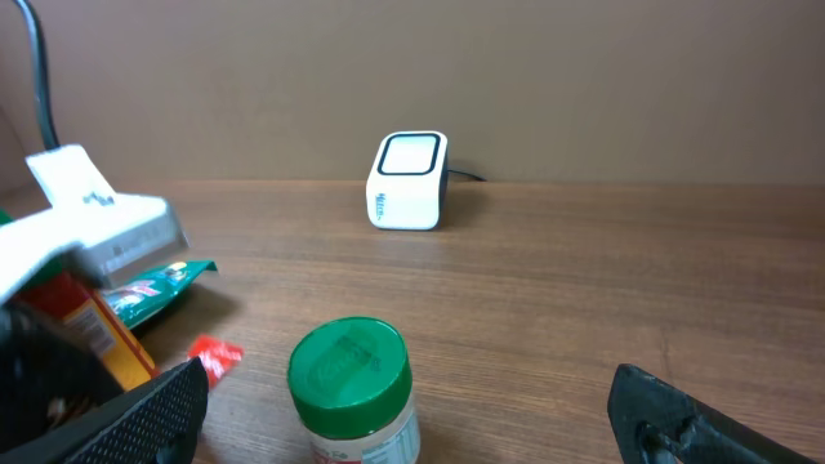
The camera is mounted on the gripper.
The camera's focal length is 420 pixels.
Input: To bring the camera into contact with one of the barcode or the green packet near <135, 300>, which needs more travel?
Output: the green packet
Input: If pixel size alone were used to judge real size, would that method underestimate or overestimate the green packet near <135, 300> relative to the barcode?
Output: underestimate
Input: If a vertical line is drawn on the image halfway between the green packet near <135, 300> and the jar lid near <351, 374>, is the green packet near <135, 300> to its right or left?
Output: left
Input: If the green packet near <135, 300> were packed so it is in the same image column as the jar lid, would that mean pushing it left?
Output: no
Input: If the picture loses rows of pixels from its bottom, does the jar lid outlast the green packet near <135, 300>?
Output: no
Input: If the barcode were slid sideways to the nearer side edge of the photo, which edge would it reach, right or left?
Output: left
